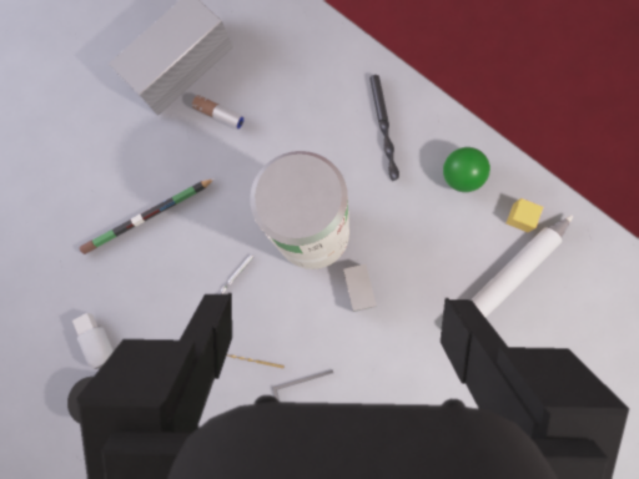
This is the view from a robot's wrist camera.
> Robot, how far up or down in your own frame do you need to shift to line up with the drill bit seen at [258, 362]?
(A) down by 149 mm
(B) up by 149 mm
A
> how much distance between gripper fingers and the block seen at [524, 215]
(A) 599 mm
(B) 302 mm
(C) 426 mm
B
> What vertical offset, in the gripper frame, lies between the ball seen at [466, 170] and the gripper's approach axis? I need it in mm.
Up by 12 mm.
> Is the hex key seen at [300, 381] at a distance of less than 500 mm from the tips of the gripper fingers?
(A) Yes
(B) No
A
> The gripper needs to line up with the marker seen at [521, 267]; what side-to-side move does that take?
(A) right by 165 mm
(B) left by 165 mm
A
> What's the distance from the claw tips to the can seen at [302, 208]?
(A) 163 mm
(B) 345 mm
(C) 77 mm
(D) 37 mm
A
